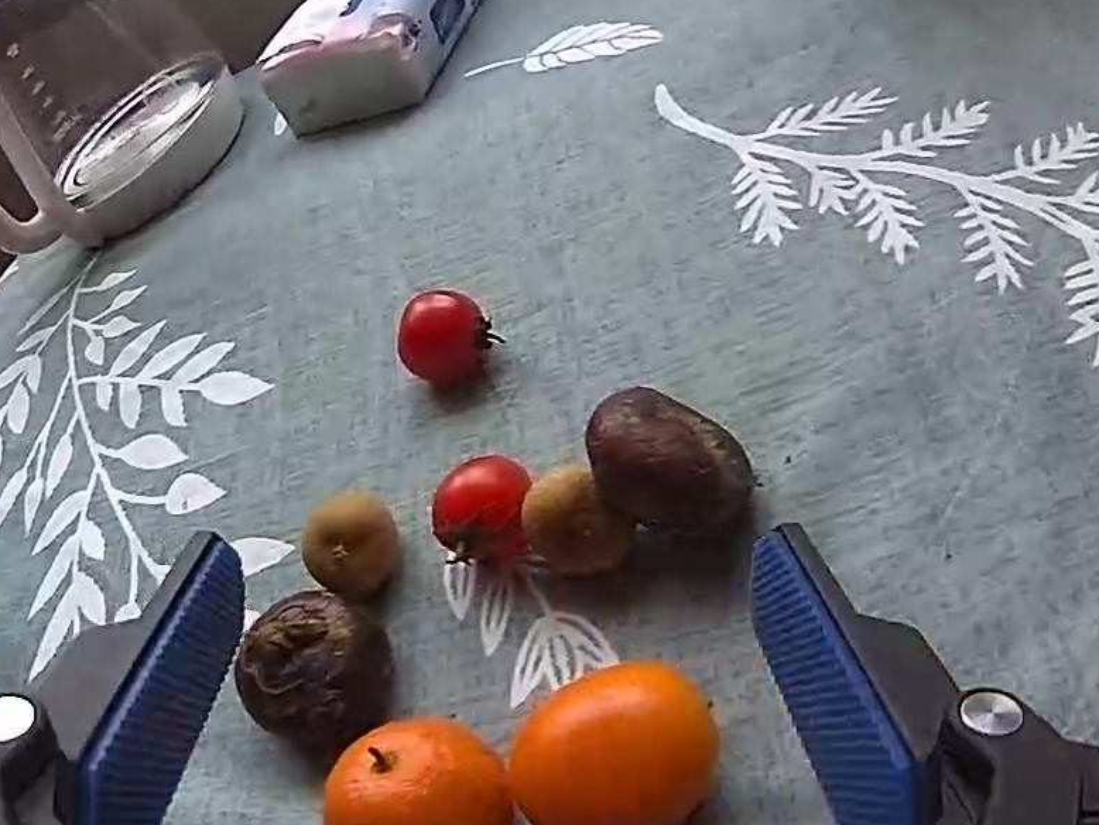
1. In the image, should the orange at (618, 755) move up or down to reach the dark wrinkled fruit at (664, 462)?
[A] down
[B] up
B
2. if the fingers only open to 69 mm, is the dark wrinkled fruit at (664, 462) narrow enough for them?
[A] No
[B] Yes
B
